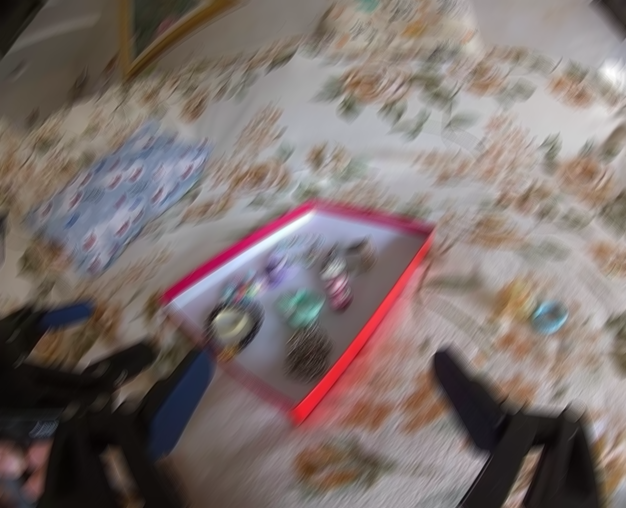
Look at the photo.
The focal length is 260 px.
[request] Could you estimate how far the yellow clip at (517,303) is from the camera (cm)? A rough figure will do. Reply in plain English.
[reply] 19 cm or so.
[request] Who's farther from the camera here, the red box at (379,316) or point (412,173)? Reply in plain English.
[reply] I think point (412,173).
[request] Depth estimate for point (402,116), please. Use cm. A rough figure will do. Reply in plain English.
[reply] About 53 cm from the camera.
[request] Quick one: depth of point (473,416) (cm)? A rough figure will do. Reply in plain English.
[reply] It's 6 cm away.
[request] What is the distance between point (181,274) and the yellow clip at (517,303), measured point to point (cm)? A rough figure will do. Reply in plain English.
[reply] approx 43 cm
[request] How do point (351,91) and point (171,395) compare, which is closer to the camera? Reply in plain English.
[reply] Point (171,395) is in front.
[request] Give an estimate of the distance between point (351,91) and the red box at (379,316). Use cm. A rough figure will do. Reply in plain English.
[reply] They're about 57 cm apart.
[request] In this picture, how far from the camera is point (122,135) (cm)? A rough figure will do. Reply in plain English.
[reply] 67 cm.
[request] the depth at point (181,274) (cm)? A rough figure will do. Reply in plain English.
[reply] Depth: 36 cm.
